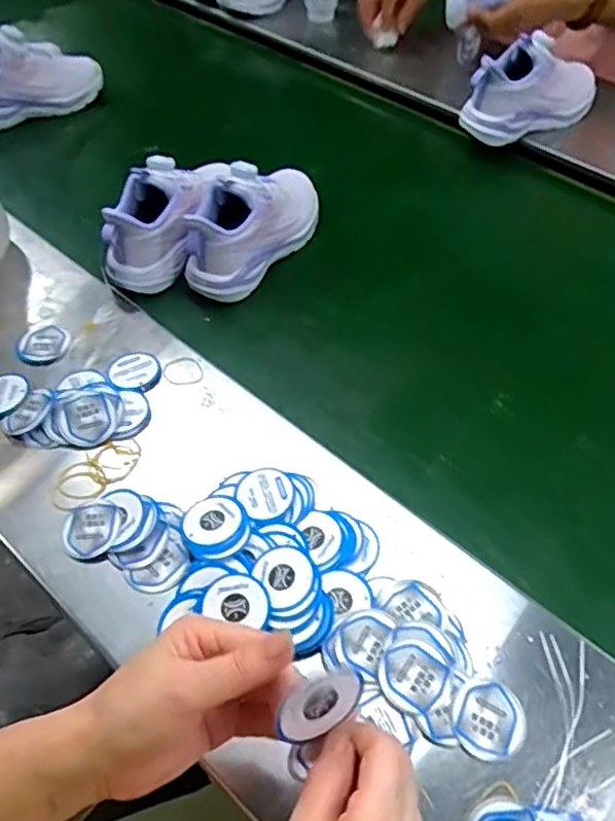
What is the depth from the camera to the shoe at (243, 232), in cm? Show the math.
Edges: (237, 161), (237, 302)
Actual span across the view ≈ 15.5 cm
Apparent span = 302 - 161 = 141 px
Focal length ≈ 640 px
Depth = focal length × actual span / apparent span = 640 × 15.5 / 141 = 70.4 cm
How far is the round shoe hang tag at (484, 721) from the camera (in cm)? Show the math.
Edges: (488, 680), (489, 762)
Actual span across the view ≈ 5.4 cm
Apparent span = √((489 - 488)² + (762 - 680)²) = 82 px
Depth = focal length × actual span / apparent span = 640 × 5.4 / 82 = 42.1 cm
